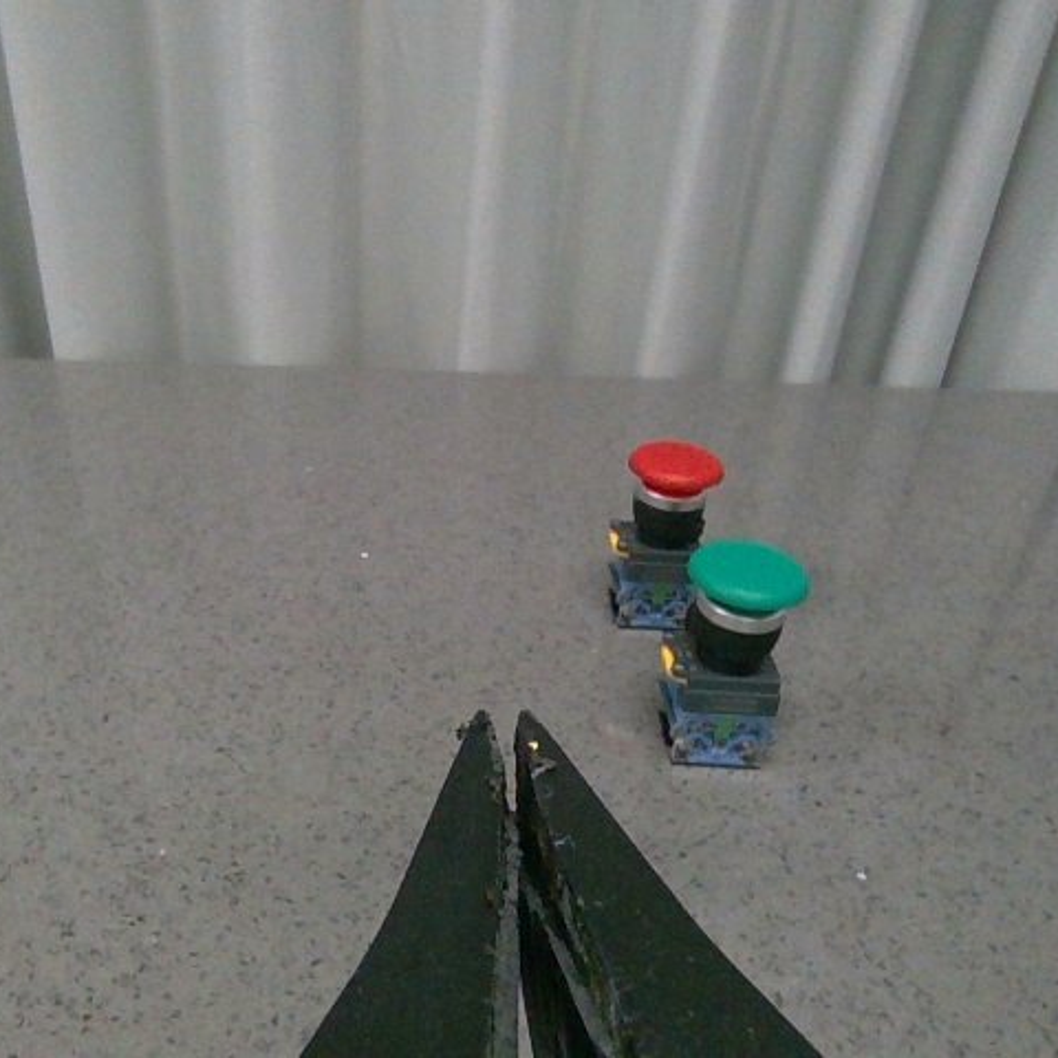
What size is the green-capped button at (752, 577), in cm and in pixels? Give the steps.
Real size: about 3.5 cm
Opposite edges: (691, 577), (807, 577)
Size in the image = 807 - 691 = 116 px
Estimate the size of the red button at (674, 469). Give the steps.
Real size: about 3.6 cm
Opposite edges: (631, 469), (724, 469)
Size in the image = 724 - 631 = 93 px
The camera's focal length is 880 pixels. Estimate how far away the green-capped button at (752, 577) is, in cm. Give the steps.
Distance = focal length * real size / size in the image = 880 * 3.5 / 116 = 26.6 cm
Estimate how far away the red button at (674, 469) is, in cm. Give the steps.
Distance = focal length * real size / size in the image = 880 * 3.6 / 93 = 34.1 cm
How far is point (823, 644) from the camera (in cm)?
36.9
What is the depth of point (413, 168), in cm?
63.2
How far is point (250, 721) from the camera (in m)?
0.319
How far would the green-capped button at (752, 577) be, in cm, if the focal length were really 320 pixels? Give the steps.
Distance = focal length * real size / size in the image = 320 * 3.5 / 116 = 9.7 cm
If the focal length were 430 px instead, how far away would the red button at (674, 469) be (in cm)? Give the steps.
Distance = focal length * real size / size in the image = 430 * 3.6 / 93 = 16.6 cm
